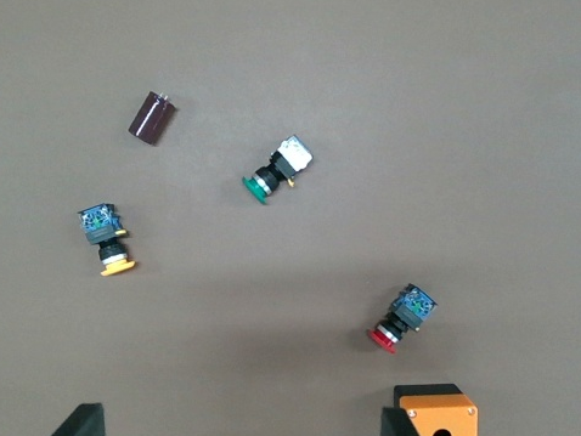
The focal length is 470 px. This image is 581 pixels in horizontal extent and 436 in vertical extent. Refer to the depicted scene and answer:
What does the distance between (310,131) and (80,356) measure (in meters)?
0.387

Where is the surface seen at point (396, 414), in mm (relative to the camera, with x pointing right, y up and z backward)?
(32, -59, -137)

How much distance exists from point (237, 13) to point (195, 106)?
0.369 ft

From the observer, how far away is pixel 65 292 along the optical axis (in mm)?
553

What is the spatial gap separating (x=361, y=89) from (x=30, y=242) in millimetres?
427

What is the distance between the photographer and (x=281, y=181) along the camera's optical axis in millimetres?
548

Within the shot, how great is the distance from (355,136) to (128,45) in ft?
0.911

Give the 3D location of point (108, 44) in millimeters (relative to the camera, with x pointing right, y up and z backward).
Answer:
(-206, 197, -537)

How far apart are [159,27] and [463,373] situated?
21.24 inches

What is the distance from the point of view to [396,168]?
549 mm

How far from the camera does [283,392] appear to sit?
0.563 meters

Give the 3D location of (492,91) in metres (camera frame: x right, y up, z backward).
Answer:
(0.229, 0.142, -0.545)

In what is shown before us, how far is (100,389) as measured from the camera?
0.561 m

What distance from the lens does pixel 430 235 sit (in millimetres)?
554

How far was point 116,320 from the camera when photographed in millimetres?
556

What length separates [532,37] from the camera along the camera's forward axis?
1.778 feet

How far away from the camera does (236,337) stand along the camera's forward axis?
21.99 inches

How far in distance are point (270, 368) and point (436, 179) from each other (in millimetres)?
299
